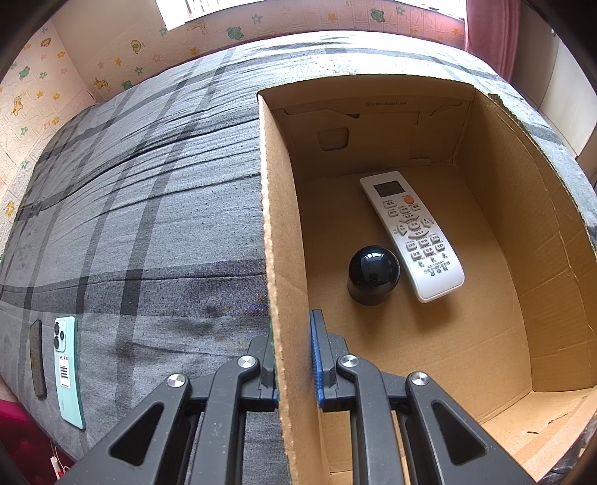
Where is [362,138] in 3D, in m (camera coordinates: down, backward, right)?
(-0.116, -0.196, 0.066)

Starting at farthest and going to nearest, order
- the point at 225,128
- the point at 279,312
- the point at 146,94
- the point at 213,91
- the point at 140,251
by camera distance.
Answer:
the point at 146,94 > the point at 213,91 > the point at 225,128 > the point at 140,251 > the point at 279,312

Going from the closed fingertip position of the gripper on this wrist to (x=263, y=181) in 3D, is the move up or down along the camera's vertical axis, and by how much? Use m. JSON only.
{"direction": "up", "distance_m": 0.070}

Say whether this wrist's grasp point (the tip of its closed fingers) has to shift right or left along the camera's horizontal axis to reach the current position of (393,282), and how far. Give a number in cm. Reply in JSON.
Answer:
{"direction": "right", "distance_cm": 6.8}

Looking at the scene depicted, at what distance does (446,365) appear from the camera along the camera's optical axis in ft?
0.46

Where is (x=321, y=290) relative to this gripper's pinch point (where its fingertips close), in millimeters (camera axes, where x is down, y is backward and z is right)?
(-9, -54, 22)

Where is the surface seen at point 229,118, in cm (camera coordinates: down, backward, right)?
(-23.6, -32.6, -11.0)

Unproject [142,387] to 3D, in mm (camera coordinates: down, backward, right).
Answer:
(124, -161, -147)

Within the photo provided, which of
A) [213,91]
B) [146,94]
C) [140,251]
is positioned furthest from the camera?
[146,94]

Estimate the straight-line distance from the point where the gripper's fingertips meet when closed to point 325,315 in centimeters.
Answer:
5.2

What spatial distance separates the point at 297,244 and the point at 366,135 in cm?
15.0

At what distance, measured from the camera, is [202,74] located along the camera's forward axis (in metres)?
0.45

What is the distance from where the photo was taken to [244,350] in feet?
0.56

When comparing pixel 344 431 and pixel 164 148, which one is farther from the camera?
pixel 164 148

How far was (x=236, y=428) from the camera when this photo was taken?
1.99 inches

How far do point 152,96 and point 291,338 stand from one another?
2.502 ft

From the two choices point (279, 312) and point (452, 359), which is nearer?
point (279, 312)

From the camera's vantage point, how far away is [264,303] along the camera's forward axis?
18.6 cm

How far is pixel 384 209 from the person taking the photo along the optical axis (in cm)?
18.9

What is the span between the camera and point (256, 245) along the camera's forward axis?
211 mm

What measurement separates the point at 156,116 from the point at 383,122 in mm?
502

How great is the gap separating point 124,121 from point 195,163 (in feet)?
1.49

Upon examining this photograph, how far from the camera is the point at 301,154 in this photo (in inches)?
8.10

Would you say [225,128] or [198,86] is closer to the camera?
[225,128]

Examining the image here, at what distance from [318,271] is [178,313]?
134 mm

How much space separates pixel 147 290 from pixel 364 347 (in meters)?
0.21

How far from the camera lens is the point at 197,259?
0.21 meters
